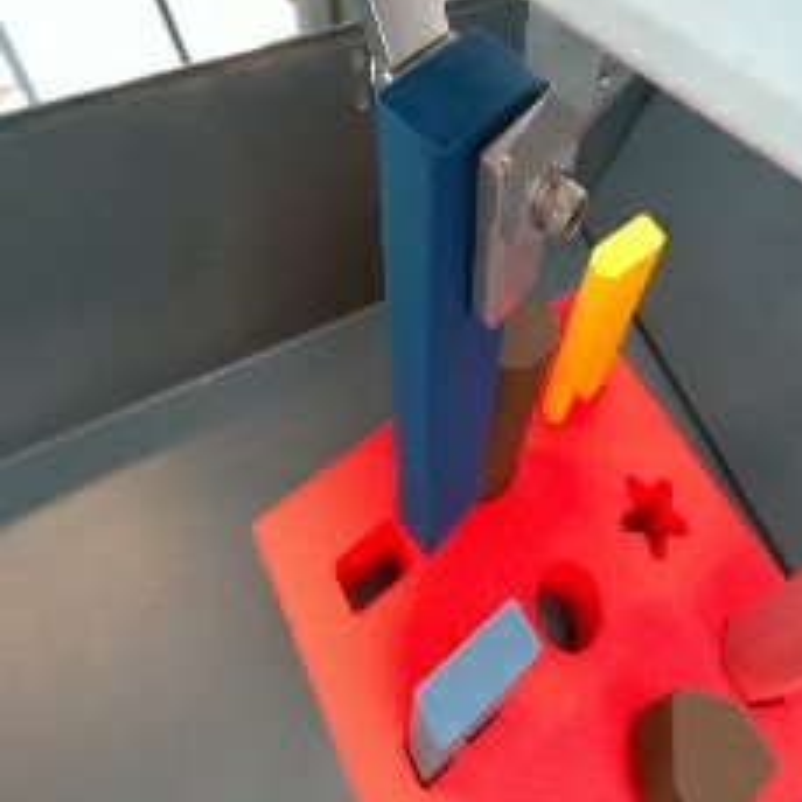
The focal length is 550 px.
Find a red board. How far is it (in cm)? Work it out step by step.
Pixel: (656, 625)
Edge pixels: (317, 690), (741, 524)
Size in pixels = sqrt((741 - 317)^2 + (690 - 524)^2) = 455 px
True size ≈ 23.7 cm
Distance = focal length * true size / size in pixels = 550 * 23.7 / 455 = 28.6 cm
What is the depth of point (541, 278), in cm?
43.6
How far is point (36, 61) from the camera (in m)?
0.33
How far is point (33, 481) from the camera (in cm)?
33.7
